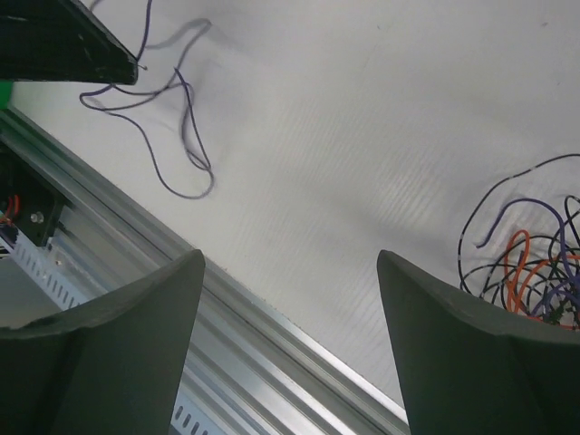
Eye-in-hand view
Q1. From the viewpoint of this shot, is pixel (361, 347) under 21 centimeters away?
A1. no

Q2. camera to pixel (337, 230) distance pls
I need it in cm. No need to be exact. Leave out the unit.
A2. 27

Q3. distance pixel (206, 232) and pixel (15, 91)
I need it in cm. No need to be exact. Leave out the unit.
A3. 32

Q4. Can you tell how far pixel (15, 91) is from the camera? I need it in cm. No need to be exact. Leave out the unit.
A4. 42

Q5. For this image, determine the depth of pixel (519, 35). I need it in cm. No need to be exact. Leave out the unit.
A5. 22

